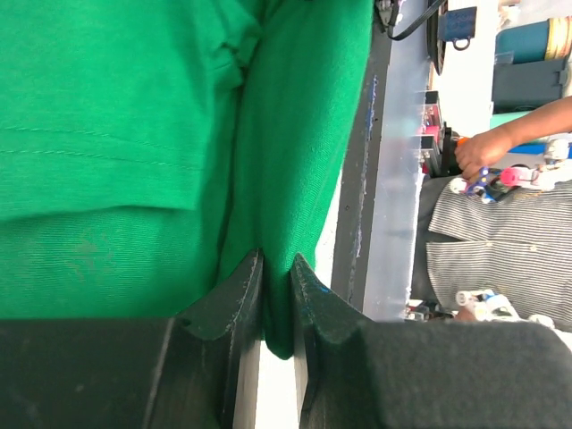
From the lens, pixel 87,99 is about 9.6 cm away.
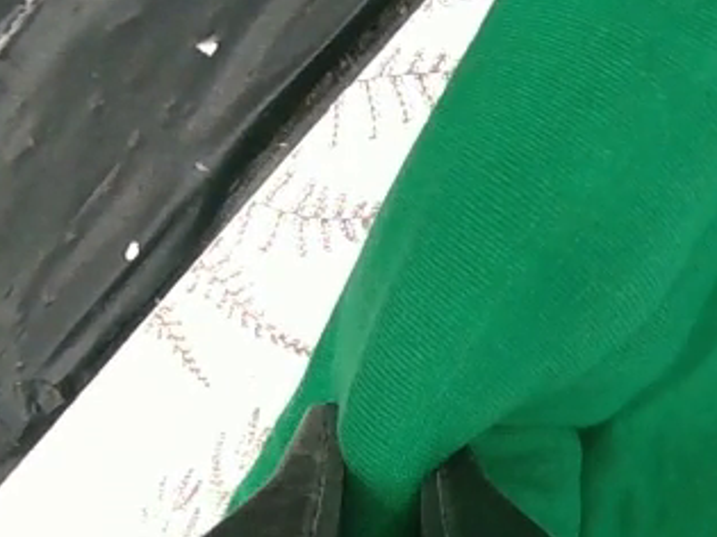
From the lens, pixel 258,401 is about 20.3 cm away.
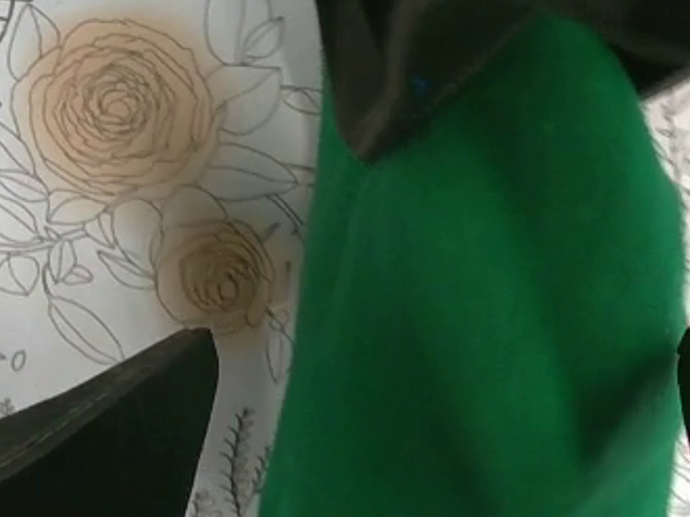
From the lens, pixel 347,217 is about 15.0 cm away.
